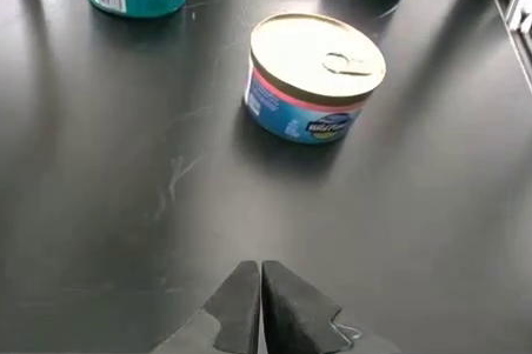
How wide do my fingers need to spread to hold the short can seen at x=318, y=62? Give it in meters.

0.073 meters

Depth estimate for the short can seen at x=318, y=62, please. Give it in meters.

0.231 meters

